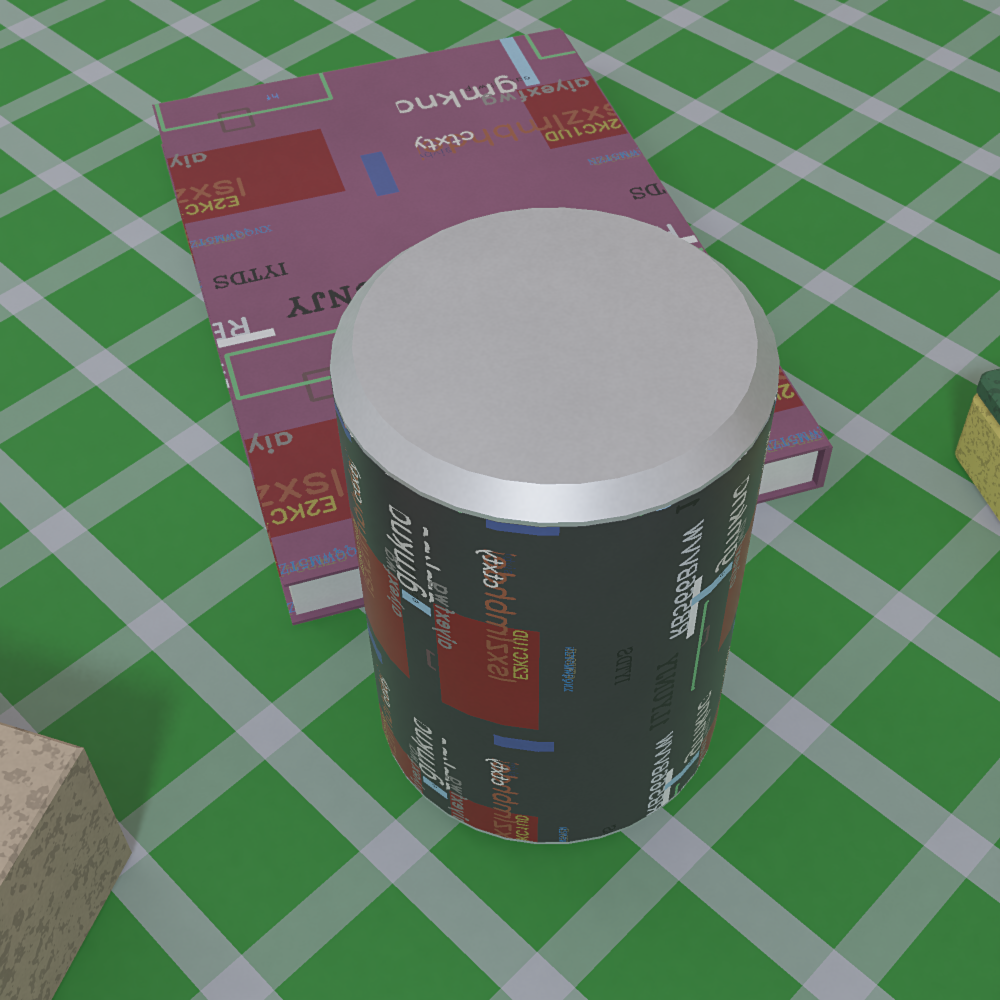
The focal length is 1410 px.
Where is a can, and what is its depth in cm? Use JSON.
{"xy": [552, 510], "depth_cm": 21.0}
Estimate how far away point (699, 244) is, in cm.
39.2
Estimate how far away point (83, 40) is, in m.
0.494
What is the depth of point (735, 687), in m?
0.316
